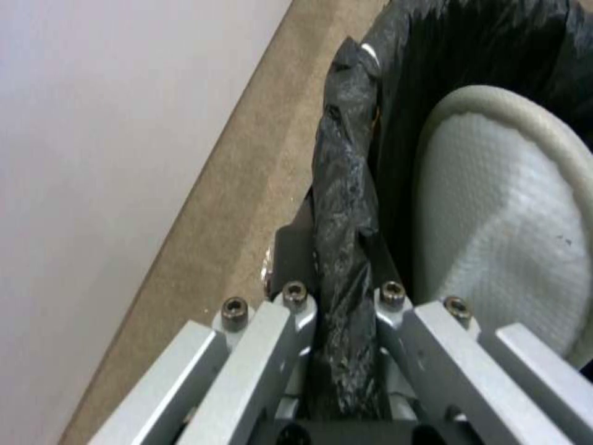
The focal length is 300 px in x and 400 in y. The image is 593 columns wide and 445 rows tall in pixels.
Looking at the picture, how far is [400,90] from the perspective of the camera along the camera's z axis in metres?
0.141

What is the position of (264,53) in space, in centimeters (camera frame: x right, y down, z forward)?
(-8.5, -35.8, 86.9)

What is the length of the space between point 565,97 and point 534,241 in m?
0.072

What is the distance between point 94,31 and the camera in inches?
13.72

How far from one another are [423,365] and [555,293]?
8.8 cm

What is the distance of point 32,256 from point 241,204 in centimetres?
35.0

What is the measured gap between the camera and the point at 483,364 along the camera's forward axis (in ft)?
0.218

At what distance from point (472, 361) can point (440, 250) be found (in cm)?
10.2

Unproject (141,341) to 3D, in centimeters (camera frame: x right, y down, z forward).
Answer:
(-25.2, 15.0, 49.5)

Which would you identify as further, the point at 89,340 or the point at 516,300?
the point at 89,340

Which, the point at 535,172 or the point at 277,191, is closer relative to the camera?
the point at 535,172

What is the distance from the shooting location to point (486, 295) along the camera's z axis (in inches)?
5.61

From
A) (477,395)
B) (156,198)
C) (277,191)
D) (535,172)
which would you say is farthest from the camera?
(277,191)

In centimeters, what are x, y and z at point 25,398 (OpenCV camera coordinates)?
(-32.8, 16.4, 36.7)

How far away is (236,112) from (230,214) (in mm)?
246

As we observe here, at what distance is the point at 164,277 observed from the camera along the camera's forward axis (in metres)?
0.543

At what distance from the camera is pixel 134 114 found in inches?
17.15

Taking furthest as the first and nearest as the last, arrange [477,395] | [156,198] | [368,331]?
[156,198] → [368,331] → [477,395]

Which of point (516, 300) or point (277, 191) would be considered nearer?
point (516, 300)

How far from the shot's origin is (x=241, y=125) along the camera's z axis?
0.747 m

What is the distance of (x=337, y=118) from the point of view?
0.377ft

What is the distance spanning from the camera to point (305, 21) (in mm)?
947

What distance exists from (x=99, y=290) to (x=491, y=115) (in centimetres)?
49.6
